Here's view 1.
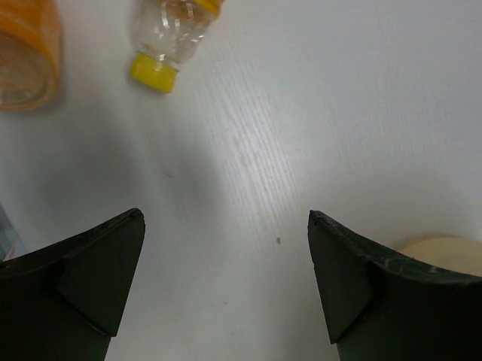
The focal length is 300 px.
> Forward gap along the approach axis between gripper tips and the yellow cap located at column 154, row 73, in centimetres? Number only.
10.9
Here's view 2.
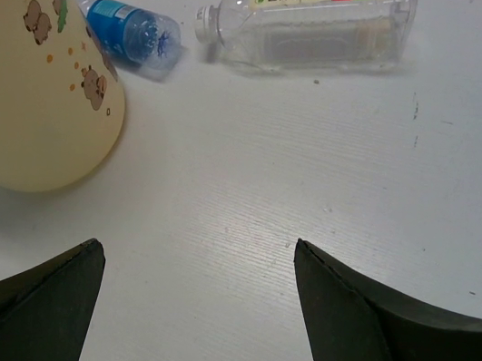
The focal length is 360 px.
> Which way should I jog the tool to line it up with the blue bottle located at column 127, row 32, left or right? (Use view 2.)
left
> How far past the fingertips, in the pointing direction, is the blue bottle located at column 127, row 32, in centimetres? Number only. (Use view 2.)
35.0
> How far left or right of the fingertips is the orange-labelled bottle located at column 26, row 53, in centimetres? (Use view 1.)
left: 11.1
